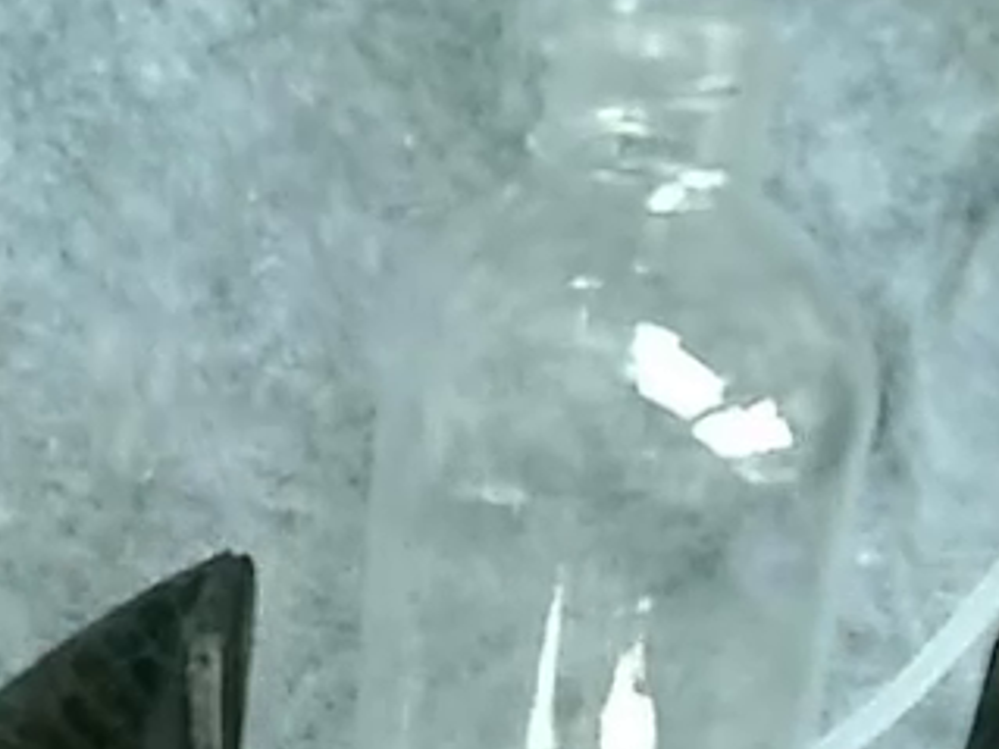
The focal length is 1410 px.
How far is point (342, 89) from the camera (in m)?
0.13
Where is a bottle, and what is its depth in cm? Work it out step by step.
Pixel: (627, 393)
Edges: (370, 533), (829, 563)
Apparent size = sqrt((829 - 370)^2 + (563 - 533)^2) = 460 px
Actual size ≈ 4.8 cm
Depth = focal length * actual size / apparent size = 1410 * 4.8 / 460 = 14.7 cm
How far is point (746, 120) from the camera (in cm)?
12.9
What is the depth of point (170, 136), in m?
0.13
